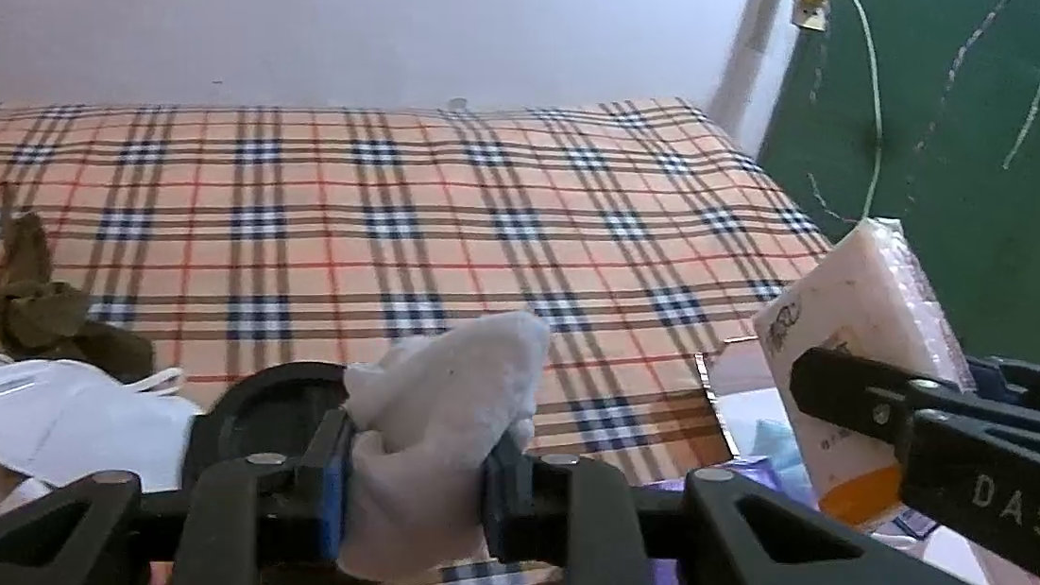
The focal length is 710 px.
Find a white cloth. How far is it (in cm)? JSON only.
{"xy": [432, 407], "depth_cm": 12.8}
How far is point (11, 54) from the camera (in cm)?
95.8
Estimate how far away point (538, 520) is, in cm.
9.8
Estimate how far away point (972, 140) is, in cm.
75.0
